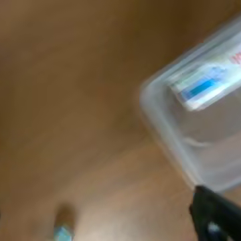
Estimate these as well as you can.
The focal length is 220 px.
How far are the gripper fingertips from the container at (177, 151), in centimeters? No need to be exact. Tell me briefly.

26 cm from the fingertips.

